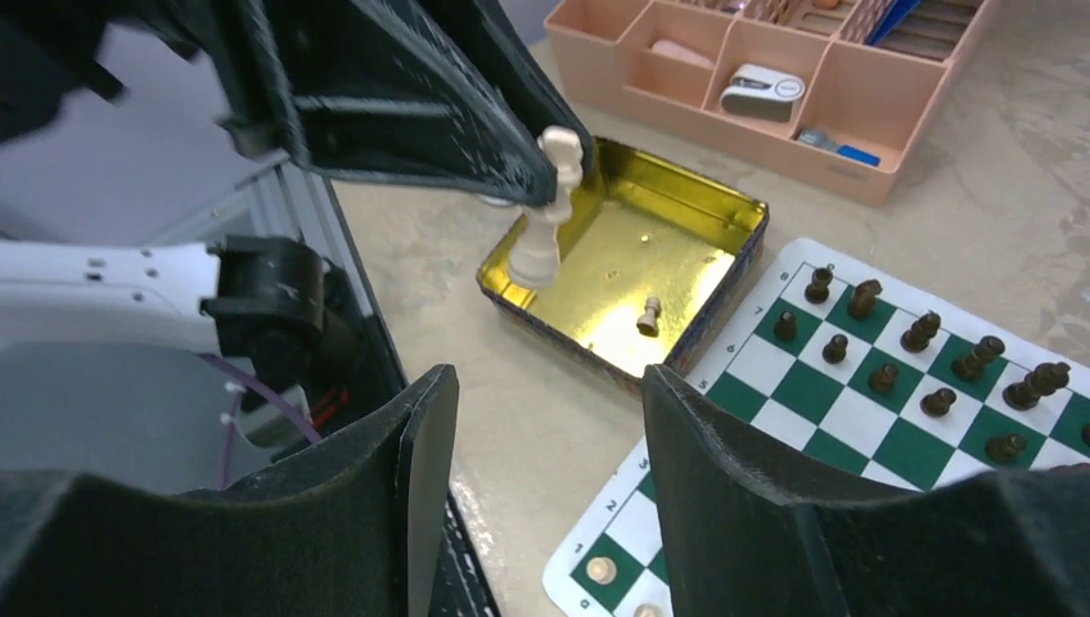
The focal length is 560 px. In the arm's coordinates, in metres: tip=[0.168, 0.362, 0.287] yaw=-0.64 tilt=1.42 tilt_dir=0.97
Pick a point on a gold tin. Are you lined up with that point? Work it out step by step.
Gold tin: at (660, 237)
Where the gripper would land if it went straight down: (656, 531)
Error right in the image ~ 0.026 m
Error up in the image ~ 0.234 m
Image right, in the arm's axes = (cos(yaw), sin(yaw)) = (cos(-0.64), sin(-0.64)) = (0.802, -0.597)
Image up, in the arm's axes = (-sin(yaw), cos(yaw)) = (0.597, 0.802)
Move = error right * image right + error up * image up = 0.026 * (0.802, -0.597) + 0.234 * (0.597, 0.802) = (0.161, 0.172) m
Goal = tip + move = (0.168, 0.362) + (0.161, 0.172) = (0.329, 0.534) m
Length of the move = sqrt(0.161**2 + 0.172**2) = 0.236 m
Lined up (within 0.02 m)? 0.236 >= 0.02, so no
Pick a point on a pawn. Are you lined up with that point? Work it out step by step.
Pawn: at (918, 337)
Where the gripper would land if it went straight down: (656, 531)
Error right in the image ~ 0.189 m
Error up in the image ~ 0.111 m
Image right, in the arm's axes = (cos(yaw), sin(yaw)) = (cos(-0.64), sin(-0.64)) = (0.802, -0.597)
Image up, in the arm's axes = (-sin(yaw), cos(yaw)) = (0.597, 0.802)
Move = error right * image right + error up * image up = 0.189 * (0.802, -0.597) + 0.111 * (0.597, 0.802) = (0.218, -0.024) m
Goal = tip + move = (0.168, 0.362) + (0.218, -0.024) = (0.386, 0.338) m
Length of the move = sqrt(0.218**2 + (-0.024)**2) = 0.219 m
Lined up (within 0.02 m)? 0.219 >= 0.02, so no
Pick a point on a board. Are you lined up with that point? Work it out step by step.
Board: at (804, 397)
Where the gripper would land if it went straight down: (656, 531)
Error right in the image ~ 0.112 m
Error up in the image ~ 0.084 m
Image right, in the arm's axes = (cos(yaw), sin(yaw)) = (cos(-0.64), sin(-0.64)) = (0.802, -0.597)
Image up, in the arm's axes = (-sin(yaw), cos(yaw)) = (0.597, 0.802)
Move = error right * image right + error up * image up = 0.112 * (0.802, -0.597) + 0.084 * (0.597, 0.802) = (0.140, 0.001) m
Goal = tip + move = (0.168, 0.362) + (0.140, 0.001) = (0.308, 0.363) m
Length of the move = sqrt(0.140**2 + 0.001**2) = 0.140 m
Lined up (within 0.02 m)? 0.140 >= 0.02, so no
